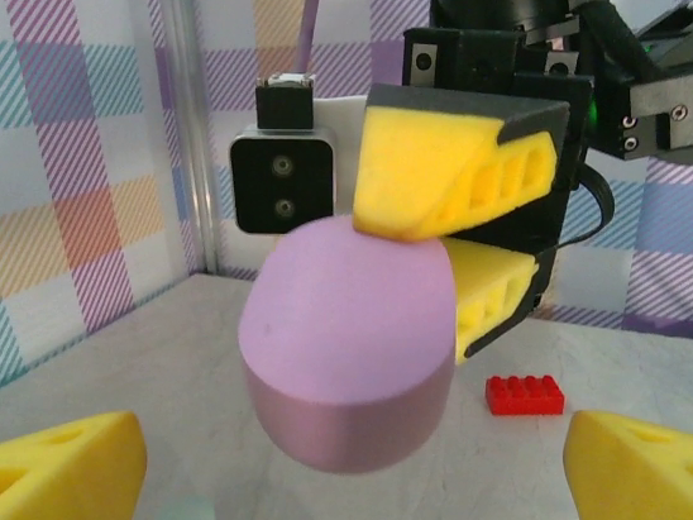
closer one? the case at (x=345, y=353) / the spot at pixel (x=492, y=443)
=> It's the case at (x=345, y=353).
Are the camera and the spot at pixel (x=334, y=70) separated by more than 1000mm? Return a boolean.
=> False
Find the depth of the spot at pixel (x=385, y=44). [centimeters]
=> I'd say 65.8cm.
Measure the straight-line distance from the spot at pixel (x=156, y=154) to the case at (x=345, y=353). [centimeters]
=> approx 74.1cm
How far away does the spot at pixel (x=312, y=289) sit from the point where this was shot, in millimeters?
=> Roughly 94mm from the viewpoint.
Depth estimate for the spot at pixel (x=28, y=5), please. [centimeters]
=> It's roughly 53.6cm from the lens.
